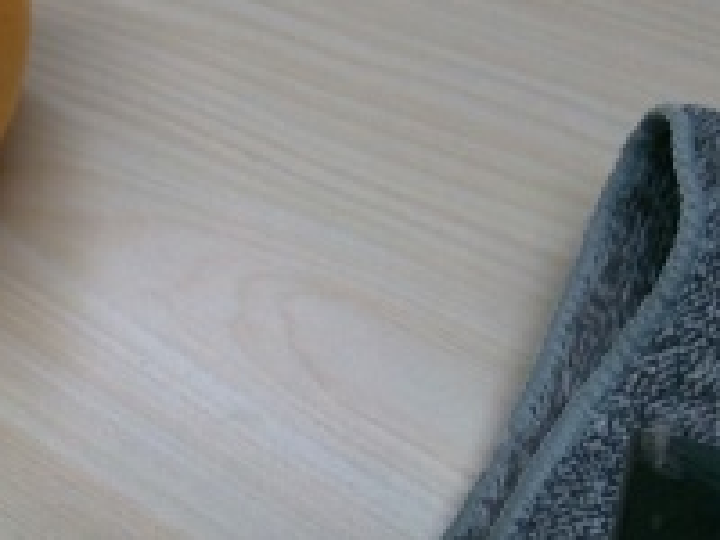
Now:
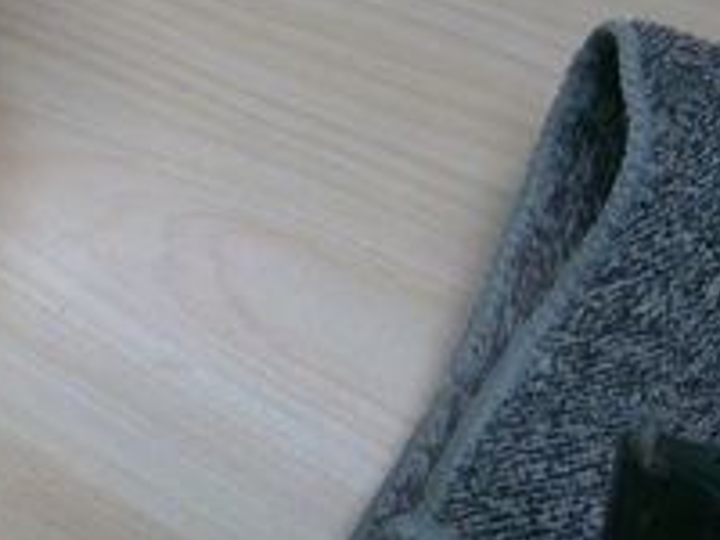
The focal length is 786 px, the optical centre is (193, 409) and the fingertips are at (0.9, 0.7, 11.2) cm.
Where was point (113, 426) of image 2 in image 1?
[189, 472]
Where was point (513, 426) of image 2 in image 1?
[570, 483]
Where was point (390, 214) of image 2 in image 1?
[451, 279]
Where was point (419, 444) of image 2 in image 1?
[480, 497]
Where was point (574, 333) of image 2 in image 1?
[629, 396]
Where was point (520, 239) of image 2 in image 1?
[576, 306]
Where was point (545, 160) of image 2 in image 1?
[600, 231]
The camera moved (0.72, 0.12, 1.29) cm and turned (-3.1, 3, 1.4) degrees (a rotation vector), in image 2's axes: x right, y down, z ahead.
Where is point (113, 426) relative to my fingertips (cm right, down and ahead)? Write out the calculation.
In image 1: (189, 472)
Lens distortion: small
With the camera's turn undone = (189, 472) rotated by (3.1, -3, -1.4) degrees = (149, 430)
Parallax in x = 149 − 113 = 36 px
Pixels from centre = 149 − 193 = -44 px
Depth = (focal length × move right − pixels from centre × move ahead) / parallax = (786 × 0.72 − (-44) × 1.29) / 36 = (565.92 − (-56.76)) / 36 = 622.68 / 36 = 17.3 cm
Right of the camera = (x − centre x) × depth / focal length = (113 − 193) × 17.3 / 786 = -1.8 cm
Down from the camera = (y − centre y) × depth / focal length = (426 − 409) × 17.3 / 786 = 0.4 cm
Offset = (right, down, depth) − fingertips = (-1.8, 0.4, 17.3) − (0.9, 0.7, 11.2) = (-2.7, -0.3, 6.1) cm
If I closed now, would that point be between the fingertips? no
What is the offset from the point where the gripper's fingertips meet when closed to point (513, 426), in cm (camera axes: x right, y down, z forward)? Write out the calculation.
In image 1: (570, 483)
Lens distortion: small
With the camera's turn undone = (570, 483) rotated by (3.1, -3, -1.4) degrees = (521, 431)
Parallax in x = 521 − 513 = 8 px, too small to triangulate
Depth by eye ≈ 14.8 cm
Right of the camera = (x − centre x) × depth / focal length = (513 − 193) × 14.8 / 786 = 6.0 cm
Down from the camera = (y − centre y) × depth / focal length = (426 − 409) × 14.8 / 786 = 0.3 cm
Offset = (right, down, depth) − fingertips = (6.0, 0.3, 14.8) − (0.9, 0.7, 11.2) = (5.1, -0.4, 3.6) cm
If I closed now, would that point be between the fingertips? no
